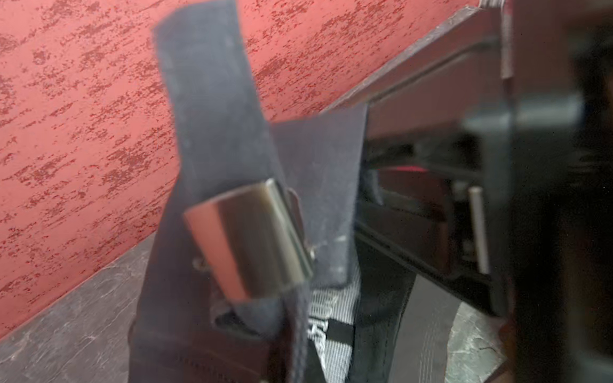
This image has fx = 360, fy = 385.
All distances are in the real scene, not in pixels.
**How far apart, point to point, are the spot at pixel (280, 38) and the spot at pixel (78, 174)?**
about 33.1 centimeters

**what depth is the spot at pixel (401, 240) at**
about 11.3 centimeters

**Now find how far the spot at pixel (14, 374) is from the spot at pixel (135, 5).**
about 46.7 centimeters

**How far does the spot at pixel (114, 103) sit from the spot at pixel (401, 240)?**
about 44.0 centimeters

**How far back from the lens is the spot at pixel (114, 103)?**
about 43.7 centimeters

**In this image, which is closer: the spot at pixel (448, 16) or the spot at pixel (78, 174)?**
the spot at pixel (78, 174)

